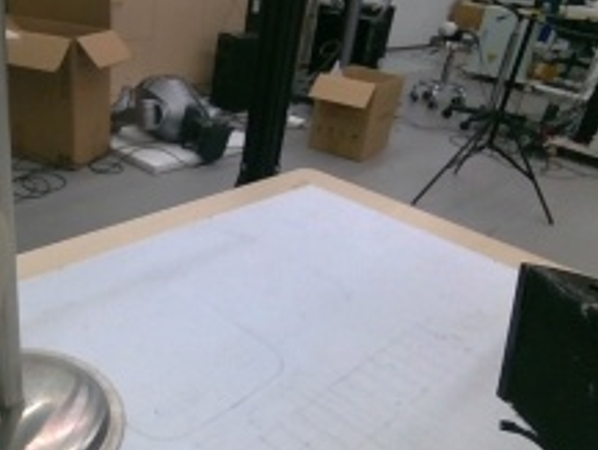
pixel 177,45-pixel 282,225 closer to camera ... pixel 282,225
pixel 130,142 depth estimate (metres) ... 2.69
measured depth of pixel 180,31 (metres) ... 3.32
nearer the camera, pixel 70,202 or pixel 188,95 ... pixel 70,202
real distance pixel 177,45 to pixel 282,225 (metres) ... 2.90
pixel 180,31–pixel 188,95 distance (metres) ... 0.77
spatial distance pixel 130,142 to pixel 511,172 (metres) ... 1.97
